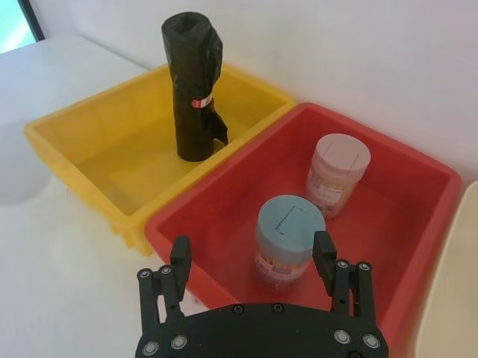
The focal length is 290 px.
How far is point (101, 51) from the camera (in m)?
0.544
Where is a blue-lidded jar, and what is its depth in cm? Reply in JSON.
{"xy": [290, 239], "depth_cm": 20.5}
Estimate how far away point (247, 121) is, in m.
0.407
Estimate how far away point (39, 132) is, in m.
0.306
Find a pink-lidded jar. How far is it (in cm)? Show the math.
Location: (338, 171)
Endpoints: (311, 162), (356, 186)
Apparent size = √((356 − 311)² + (186 − 162)²) = 51 px
Actual size ≈ 4.7 cm
Distance = focal length × actual size / apparent size = 290 × 4.7 / 51 = 26.7 cm
